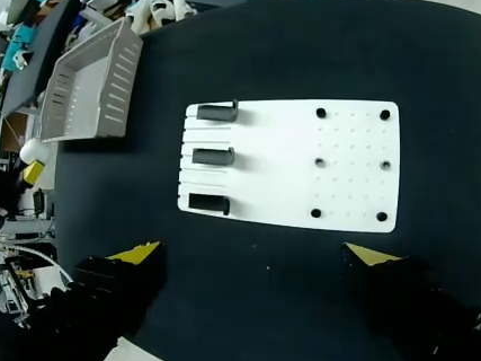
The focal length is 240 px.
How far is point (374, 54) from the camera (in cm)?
27.2
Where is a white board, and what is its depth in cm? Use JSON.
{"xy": [302, 166], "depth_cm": 28.5}
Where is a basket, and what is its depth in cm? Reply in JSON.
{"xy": [89, 87], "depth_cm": 48.8}
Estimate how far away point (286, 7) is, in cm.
32.4
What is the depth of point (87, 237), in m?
0.435
